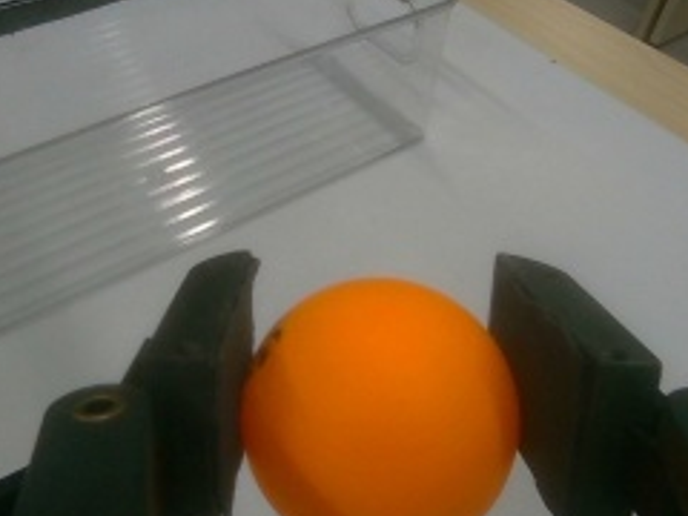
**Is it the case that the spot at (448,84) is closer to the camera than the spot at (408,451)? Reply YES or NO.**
NO

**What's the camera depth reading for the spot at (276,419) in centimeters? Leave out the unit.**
8.2

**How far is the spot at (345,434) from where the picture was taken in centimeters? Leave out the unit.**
7.9

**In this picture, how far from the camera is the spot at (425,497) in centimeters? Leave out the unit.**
7.8

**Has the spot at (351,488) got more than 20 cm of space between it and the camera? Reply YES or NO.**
NO

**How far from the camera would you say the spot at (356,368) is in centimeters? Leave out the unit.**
8.1

